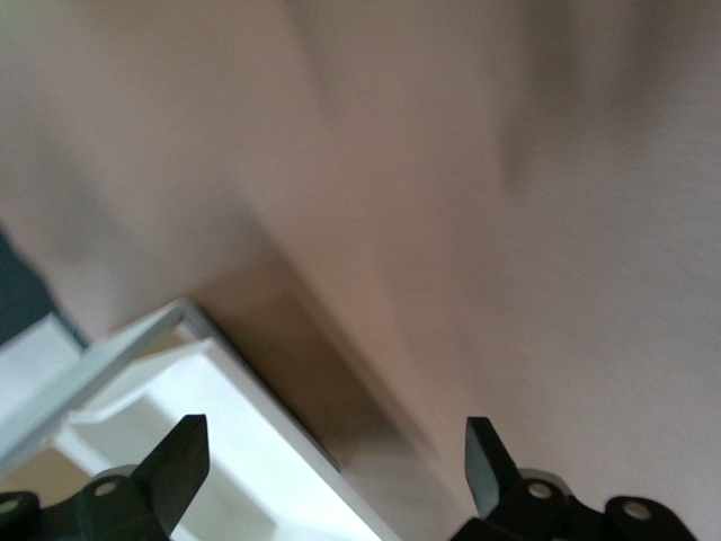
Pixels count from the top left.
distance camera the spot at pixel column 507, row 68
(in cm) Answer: 16.7 cm
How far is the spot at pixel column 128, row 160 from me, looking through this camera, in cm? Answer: 34.7 cm
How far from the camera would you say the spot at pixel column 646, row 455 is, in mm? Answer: 251 mm
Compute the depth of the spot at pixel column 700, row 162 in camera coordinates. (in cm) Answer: 15.3 cm
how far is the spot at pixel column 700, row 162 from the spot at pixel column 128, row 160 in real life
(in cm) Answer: 36.7 cm
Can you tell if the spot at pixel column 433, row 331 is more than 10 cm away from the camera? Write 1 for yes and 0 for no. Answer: 1
